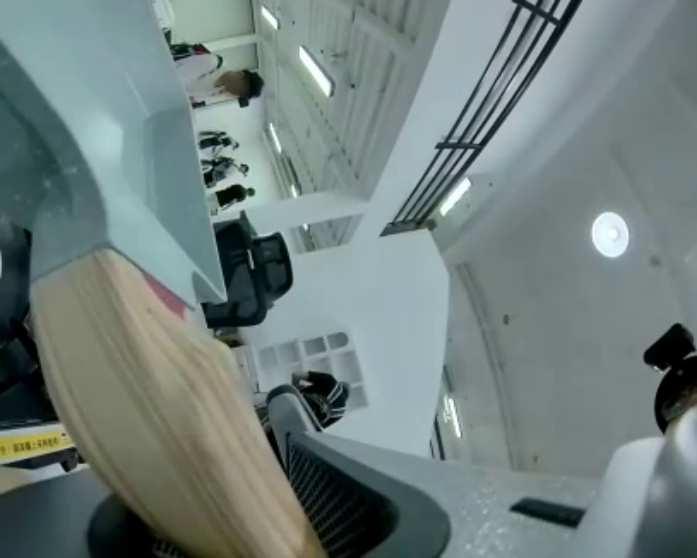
Is pixel x=401, y=274 or is pixel x=384, y=430 the farther one from the camera?

Pixel x=401, y=274

Distance of pixel x=377, y=409 from the lens? No need to be exact. Say it as you would aloud.

Three hundred one centimetres

i need the depth for pixel x=428, y=257
No need to be exact. Say it as you would aloud.

Four hundred three centimetres

What's the range from the camera to pixel x=427, y=320? No need to be exact. Say it as you would aloud.

Three hundred sixty-six centimetres

Tell me how far into the scene pixel x=367, y=346 sits, measured from the camera. No need to be exact. Say it as you would aloud.

Three hundred twenty-three centimetres

How far is pixel x=458, y=254 from me, looking through this camera? No need to be exact. Say it as you would aloud.

Five hundred eighty-one centimetres

Give an estimate of the distance between pixel x=427, y=320 and pixel x=367, y=346. No need to be exact. Say it as you would aloud.

Ninety-nine centimetres

